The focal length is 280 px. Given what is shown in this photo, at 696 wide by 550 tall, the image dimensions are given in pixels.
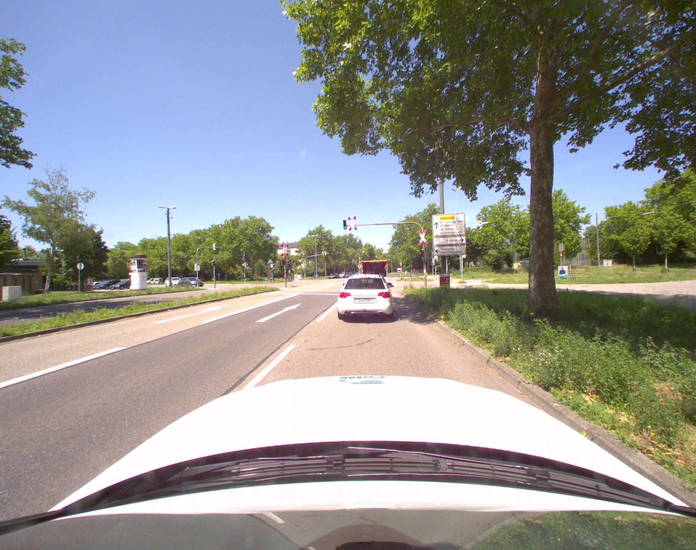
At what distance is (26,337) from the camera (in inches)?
298

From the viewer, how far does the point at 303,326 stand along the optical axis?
793 cm

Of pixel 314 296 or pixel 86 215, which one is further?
pixel 86 215

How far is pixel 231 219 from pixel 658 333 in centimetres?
8366

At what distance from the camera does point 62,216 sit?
3182 cm

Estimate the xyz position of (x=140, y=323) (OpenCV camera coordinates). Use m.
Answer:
(-6.59, 1.50, 9.34)

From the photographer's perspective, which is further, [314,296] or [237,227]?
[237,227]

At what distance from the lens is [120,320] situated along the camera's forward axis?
10.1 meters

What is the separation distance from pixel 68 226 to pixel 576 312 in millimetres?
42443

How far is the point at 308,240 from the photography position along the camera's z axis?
75.2 metres

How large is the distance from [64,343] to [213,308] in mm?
5985

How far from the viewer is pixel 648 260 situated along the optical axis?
173 feet

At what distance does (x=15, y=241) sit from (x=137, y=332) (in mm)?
27981

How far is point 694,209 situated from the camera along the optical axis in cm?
4145

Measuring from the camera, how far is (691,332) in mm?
4631

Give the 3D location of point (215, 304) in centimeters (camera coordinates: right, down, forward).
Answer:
(-656, 146, 1442)

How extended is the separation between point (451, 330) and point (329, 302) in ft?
26.6

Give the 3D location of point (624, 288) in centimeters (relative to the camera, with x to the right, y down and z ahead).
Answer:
(1589, 75, 1571)

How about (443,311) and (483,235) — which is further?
(483,235)

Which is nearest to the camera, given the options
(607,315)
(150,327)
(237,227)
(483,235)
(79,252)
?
(607,315)

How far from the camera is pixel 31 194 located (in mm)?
30161

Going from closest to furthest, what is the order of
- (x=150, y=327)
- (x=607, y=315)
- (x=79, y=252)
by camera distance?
(x=607, y=315)
(x=150, y=327)
(x=79, y=252)

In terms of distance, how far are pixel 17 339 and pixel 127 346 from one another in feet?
11.8
